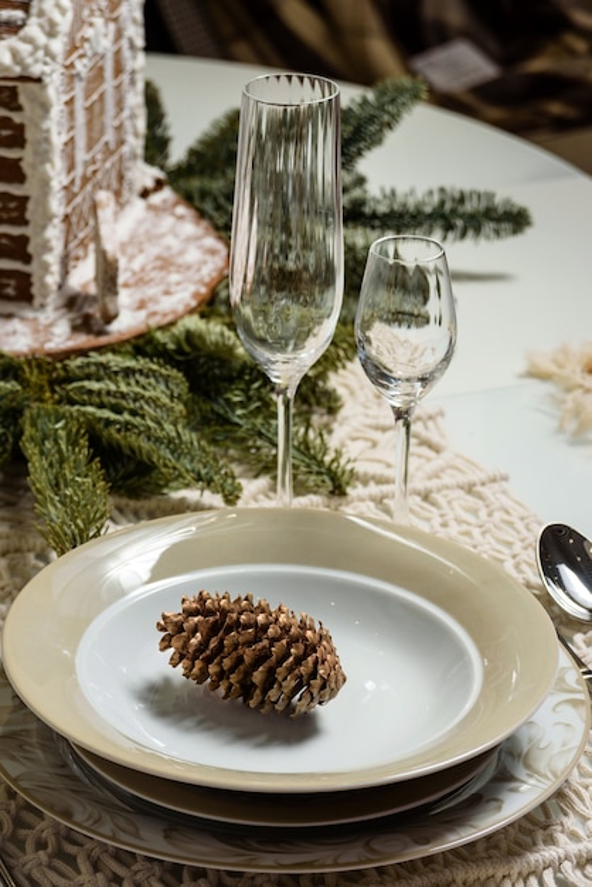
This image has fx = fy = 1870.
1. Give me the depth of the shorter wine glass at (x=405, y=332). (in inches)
32.8
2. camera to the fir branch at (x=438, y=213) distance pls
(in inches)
48.6
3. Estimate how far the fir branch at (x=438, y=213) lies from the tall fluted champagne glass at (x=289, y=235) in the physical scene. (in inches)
16.5
